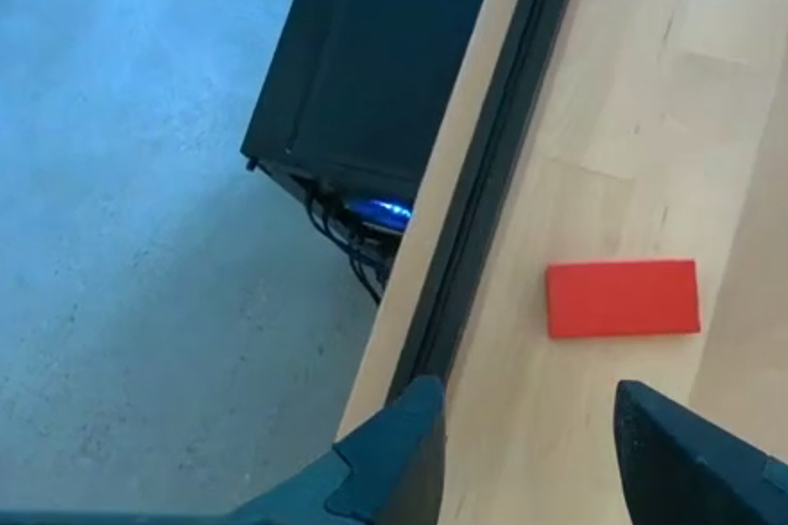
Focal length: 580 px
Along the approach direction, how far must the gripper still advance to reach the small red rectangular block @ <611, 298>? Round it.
Approximately 13 cm.
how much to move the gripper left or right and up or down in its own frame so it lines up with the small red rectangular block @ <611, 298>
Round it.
Right: 4 cm, down: 2 cm.
